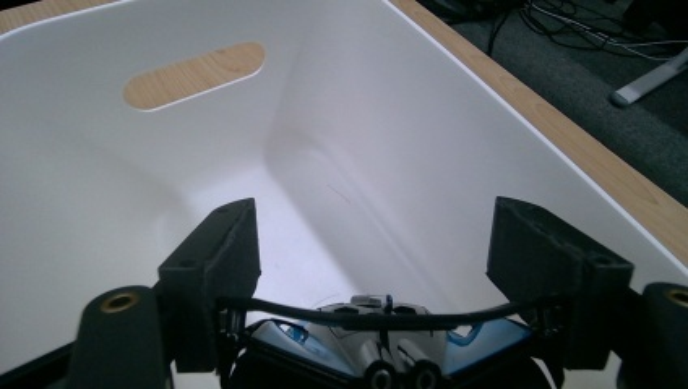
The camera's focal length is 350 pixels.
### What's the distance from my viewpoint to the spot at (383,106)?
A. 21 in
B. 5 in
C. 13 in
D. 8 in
D

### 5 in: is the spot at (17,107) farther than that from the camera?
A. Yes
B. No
A

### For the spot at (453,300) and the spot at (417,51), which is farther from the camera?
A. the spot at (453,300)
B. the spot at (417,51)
A

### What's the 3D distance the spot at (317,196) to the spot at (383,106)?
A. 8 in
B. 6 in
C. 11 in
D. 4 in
D

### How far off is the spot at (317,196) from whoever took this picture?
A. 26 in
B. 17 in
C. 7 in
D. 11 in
D

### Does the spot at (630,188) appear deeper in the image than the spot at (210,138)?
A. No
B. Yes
B

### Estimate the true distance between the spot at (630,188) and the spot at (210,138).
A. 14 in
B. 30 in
A

